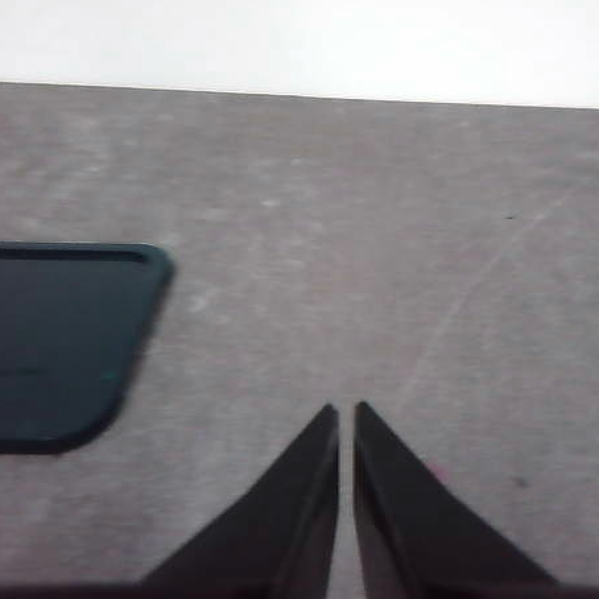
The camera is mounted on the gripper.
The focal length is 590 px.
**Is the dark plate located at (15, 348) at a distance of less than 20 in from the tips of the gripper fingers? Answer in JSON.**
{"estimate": true}

